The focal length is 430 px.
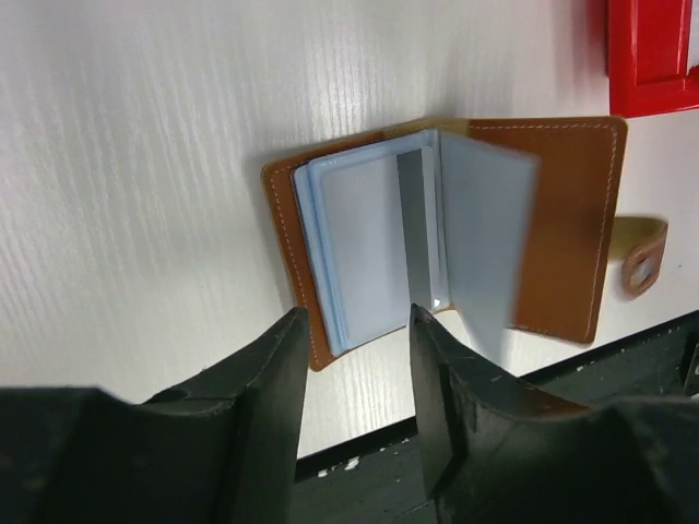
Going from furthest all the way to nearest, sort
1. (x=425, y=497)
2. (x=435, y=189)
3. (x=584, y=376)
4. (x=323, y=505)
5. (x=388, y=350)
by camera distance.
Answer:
1. (x=584, y=376)
2. (x=425, y=497)
3. (x=323, y=505)
4. (x=388, y=350)
5. (x=435, y=189)

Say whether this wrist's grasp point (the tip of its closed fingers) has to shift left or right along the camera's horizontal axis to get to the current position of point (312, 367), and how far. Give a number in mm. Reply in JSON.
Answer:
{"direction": "left", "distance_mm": 22}

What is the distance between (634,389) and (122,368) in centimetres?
38.0

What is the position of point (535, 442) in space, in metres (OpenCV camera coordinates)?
(0.020, 0.020, 0.046)

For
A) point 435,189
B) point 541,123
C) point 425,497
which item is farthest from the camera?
point 425,497

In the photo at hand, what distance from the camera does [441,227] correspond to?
19.9 cm

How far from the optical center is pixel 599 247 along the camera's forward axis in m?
0.167

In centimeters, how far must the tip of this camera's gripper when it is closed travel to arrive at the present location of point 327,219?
5.3

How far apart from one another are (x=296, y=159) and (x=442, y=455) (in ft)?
0.413

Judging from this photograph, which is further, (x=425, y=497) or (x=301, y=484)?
(x=425, y=497)

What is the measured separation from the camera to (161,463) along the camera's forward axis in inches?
1.82

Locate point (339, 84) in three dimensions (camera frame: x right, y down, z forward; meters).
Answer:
(-0.006, -0.072, 0.171)

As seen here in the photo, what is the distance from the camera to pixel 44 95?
13.5 centimetres

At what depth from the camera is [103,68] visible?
0.139 meters

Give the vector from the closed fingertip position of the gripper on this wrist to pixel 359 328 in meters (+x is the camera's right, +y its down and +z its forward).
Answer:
(0.001, 0.014, 0.066)

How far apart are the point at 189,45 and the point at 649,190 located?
282 mm

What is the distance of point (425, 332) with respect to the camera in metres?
0.114

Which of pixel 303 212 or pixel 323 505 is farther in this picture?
pixel 323 505

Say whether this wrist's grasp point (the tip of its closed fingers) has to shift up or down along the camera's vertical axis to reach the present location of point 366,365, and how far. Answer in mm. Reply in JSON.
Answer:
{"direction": "down", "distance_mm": 37}

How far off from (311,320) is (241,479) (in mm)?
134

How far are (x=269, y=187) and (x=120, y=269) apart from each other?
0.214 feet

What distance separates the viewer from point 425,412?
10.5 centimetres

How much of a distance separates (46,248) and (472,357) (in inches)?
5.90

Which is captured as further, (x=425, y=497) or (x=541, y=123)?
(x=425, y=497)

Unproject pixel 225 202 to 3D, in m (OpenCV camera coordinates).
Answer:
(-0.052, -0.024, 0.170)

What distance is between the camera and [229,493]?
0.215 feet

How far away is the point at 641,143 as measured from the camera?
0.255m
